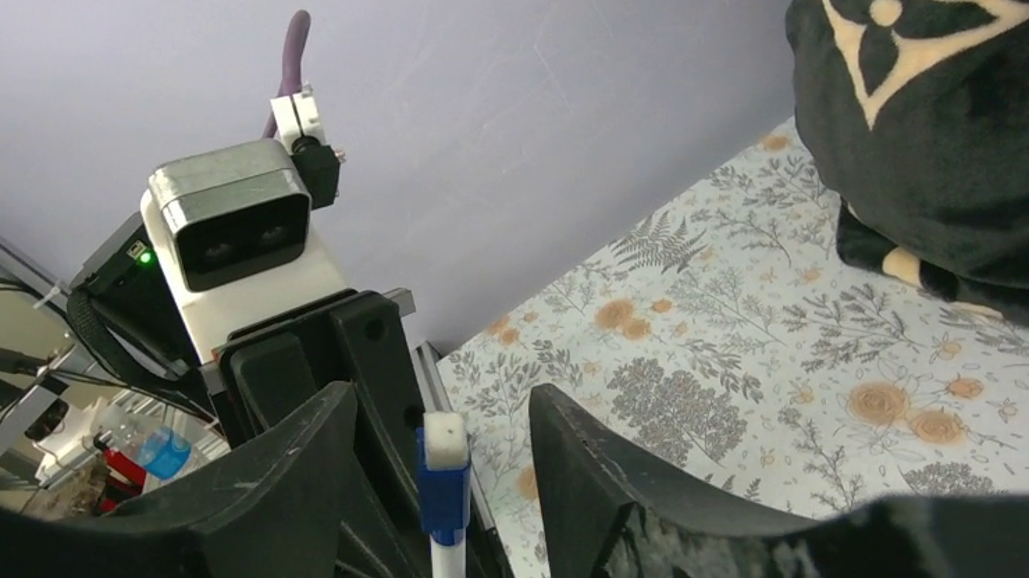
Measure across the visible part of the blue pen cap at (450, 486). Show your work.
Real size ≈ 1.1 cm
Endpoints: (417, 486), (469, 486)
Apparent size = 469 − 417 = 52 px
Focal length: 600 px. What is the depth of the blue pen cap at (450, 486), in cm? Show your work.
Depth = focal length × real size / apparent size = 600 × 1.1 / 52 = 12.7 cm
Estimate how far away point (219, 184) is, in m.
0.174
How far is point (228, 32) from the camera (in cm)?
61.4
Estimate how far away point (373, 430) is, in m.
0.198
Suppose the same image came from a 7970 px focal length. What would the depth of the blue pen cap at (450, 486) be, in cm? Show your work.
Depth = focal length × real size / apparent size = 7970 × 1.1 / 52 = 168.6 cm
